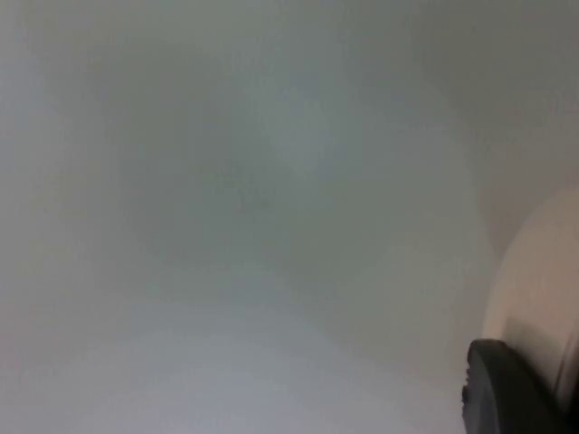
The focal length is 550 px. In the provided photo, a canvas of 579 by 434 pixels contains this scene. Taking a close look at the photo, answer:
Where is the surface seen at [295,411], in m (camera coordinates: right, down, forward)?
(0.001, 0.073, 0.220)

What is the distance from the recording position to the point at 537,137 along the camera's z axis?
0.672 ft

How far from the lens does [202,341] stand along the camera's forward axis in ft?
0.708

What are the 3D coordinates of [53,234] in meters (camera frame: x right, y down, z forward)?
(-0.090, 0.003, 0.210)

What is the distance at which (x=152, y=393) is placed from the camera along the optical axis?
21.9cm

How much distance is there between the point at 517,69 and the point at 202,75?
113 mm

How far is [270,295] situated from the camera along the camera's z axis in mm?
213

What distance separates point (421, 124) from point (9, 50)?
15.1 centimetres

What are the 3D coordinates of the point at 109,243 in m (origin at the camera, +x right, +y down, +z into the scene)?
(-0.069, 0.006, 0.210)

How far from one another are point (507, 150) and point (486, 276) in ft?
0.156

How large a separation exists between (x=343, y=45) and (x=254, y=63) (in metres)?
0.032

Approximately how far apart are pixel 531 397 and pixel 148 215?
0.153 m

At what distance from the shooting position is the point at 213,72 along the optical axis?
19.9cm

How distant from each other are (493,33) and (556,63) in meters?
0.025

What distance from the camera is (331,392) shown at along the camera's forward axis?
21.9 centimetres

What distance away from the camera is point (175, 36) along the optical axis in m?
0.200

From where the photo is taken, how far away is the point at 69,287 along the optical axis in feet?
0.699

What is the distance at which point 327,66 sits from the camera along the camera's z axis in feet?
0.647
